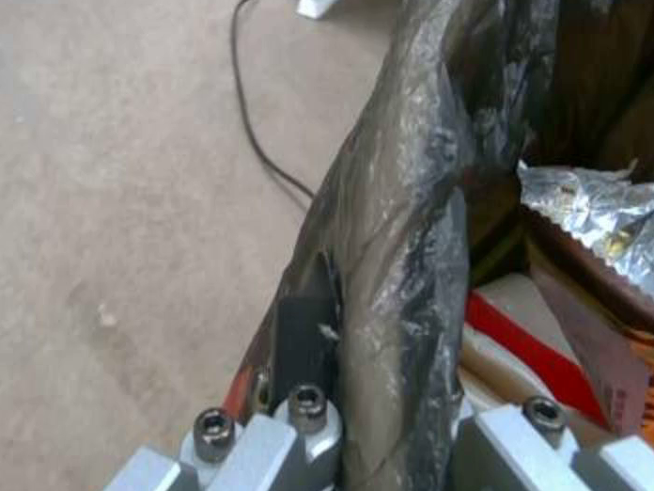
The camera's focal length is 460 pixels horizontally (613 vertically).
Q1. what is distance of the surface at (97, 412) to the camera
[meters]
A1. ~0.508 m

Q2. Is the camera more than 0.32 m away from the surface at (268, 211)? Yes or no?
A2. yes

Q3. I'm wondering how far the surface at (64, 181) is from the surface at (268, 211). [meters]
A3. ~0.317 m

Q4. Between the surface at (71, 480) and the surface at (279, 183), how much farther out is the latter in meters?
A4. ~0.225 m

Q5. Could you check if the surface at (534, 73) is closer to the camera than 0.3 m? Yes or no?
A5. yes

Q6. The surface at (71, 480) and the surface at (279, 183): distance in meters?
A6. ~0.404 m

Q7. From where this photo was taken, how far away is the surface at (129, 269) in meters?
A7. ~0.606 m

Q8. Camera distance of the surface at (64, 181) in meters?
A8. ~0.669 m

